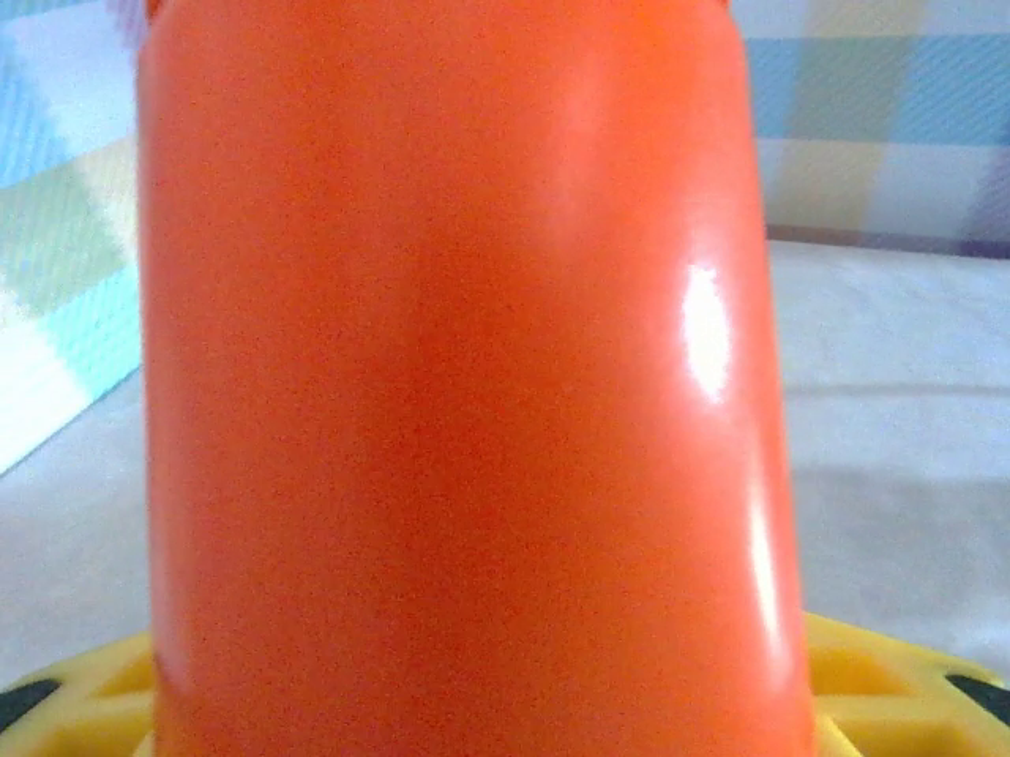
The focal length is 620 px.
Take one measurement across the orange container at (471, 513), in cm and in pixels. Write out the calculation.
Physical size ≈ 5.8 cm
Edge pixels: (147, 383), (775, 373)
Size in the image = √((775 - 147)² + (383 - 373)²) = 628 px
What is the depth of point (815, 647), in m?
0.070
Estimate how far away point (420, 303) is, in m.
0.050
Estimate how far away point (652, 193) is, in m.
0.053
